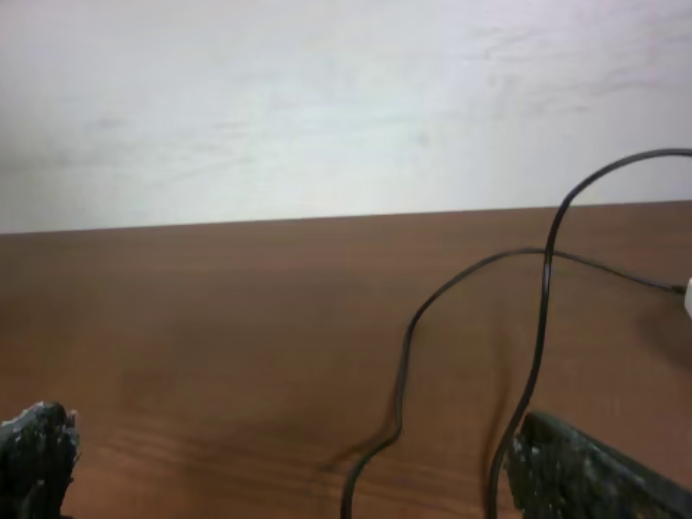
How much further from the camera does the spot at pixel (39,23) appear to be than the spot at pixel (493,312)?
About 193 millimetres further away.
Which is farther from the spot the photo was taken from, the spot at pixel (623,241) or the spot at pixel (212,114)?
The spot at pixel (212,114) sits farther back.
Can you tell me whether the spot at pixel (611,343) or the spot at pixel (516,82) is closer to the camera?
the spot at pixel (611,343)
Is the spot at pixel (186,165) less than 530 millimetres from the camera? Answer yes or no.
No
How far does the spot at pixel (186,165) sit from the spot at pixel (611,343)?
I'd say 567 millimetres.
